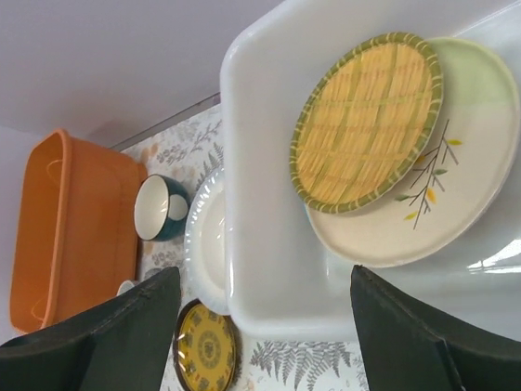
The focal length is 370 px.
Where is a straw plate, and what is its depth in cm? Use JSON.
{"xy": [368, 116], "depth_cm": 35.1}
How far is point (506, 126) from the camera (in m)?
0.254
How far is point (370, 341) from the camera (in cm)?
12.2
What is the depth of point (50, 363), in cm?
6.2
